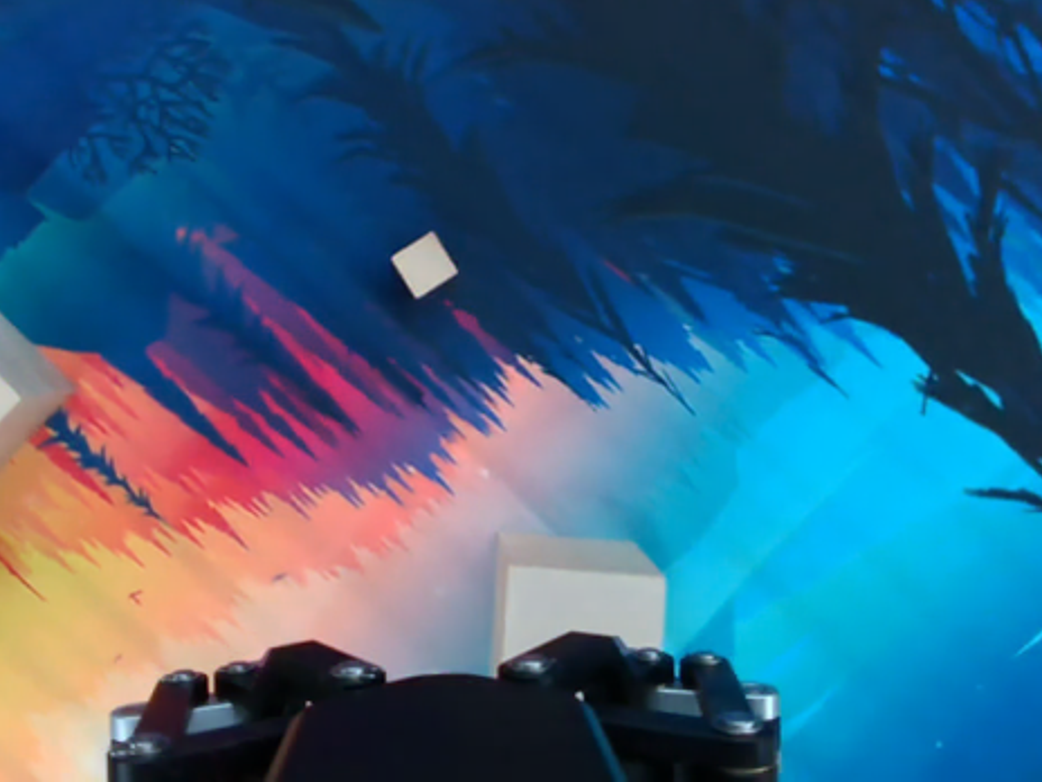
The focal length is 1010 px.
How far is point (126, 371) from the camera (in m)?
0.431
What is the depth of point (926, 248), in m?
0.432
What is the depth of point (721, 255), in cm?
43.1
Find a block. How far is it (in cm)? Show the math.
Position in the image: (578, 583)
Opposite edges: (497, 599), (665, 599)
Size in pixels = 665 - 497 = 168 px
Real size ≈ 6.3 cm
Distance from the camera = focal length × real size / size in pixels = 1010 × 6.3 / 168 = 37.9 cm
